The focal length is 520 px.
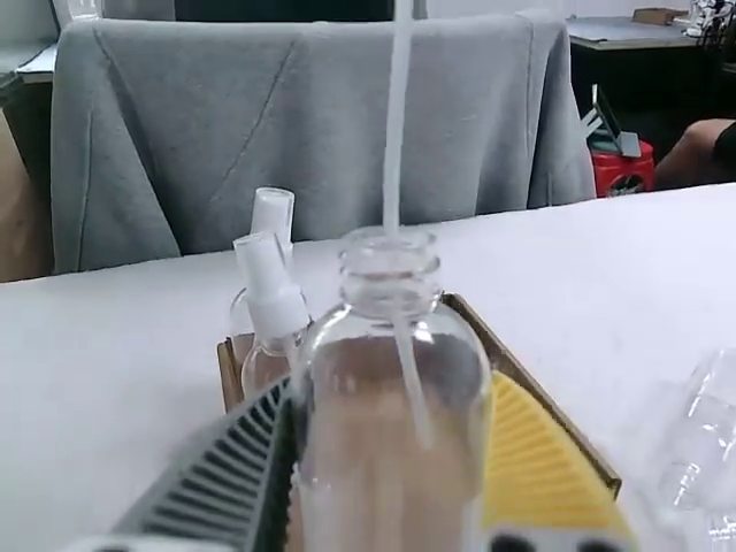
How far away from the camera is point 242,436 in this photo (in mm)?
95

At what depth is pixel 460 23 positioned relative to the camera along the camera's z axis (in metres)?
0.415

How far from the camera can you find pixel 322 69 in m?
0.402

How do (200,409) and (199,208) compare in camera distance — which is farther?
(199,208)

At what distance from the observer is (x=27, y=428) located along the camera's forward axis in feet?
0.976

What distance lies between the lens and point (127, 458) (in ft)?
0.920

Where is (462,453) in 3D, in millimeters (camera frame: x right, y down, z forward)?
(19, 33, 95)

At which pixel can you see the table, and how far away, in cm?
(139, 346), 34.2 cm

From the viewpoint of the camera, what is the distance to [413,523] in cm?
9.5

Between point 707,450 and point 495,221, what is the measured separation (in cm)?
23.2

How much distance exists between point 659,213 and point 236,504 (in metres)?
0.491

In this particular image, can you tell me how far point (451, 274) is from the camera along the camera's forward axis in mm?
390

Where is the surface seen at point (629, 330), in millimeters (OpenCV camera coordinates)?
(180, 39, 346)

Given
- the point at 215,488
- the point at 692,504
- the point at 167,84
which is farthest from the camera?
the point at 167,84

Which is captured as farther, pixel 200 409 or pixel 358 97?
pixel 358 97

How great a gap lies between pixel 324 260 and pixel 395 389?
0.338 m

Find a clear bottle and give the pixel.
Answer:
(390, 346)

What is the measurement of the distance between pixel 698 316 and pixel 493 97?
0.756 feet

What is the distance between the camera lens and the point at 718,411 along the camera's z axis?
29.5cm

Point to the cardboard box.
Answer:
(470,316)
